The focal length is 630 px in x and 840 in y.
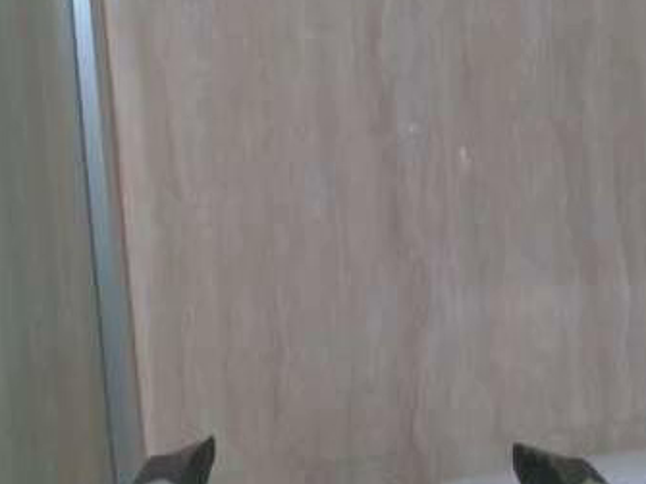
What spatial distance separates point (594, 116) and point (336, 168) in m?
0.349

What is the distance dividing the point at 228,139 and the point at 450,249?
317 mm

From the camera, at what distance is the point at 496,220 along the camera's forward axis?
2.740ft

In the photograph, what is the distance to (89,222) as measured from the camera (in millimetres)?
824

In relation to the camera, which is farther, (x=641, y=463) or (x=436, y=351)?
(x=436, y=351)

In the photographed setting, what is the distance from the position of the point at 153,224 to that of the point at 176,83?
14.5 centimetres

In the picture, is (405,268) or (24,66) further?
(405,268)

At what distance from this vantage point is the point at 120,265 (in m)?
0.843

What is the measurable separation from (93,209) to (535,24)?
0.609 metres

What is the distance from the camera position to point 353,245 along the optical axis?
0.843 m

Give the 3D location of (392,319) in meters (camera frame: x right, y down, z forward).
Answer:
(0.094, 0.078, 0.844)

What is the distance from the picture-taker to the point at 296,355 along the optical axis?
2.791 ft

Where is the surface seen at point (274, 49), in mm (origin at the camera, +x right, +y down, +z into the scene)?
(-64, -193, 844)

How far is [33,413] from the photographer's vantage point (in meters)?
0.685

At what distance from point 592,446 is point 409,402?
25.5cm

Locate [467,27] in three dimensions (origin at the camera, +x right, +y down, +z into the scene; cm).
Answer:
(19.2, -21.3, 83.1)

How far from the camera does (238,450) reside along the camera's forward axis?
0.858 metres

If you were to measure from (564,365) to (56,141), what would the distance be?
69.0 cm

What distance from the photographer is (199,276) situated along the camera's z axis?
855 millimetres

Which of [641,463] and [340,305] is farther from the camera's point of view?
[340,305]

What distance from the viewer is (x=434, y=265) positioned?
839 millimetres
